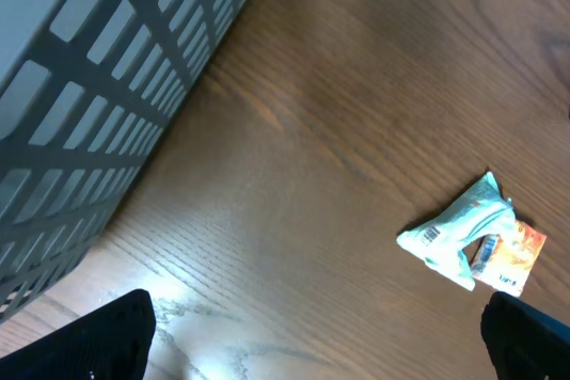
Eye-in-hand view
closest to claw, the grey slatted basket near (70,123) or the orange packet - the grey slatted basket
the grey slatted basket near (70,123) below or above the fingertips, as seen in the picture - above
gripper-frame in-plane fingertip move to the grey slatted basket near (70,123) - left 4.0 inches / up 1.3 inches
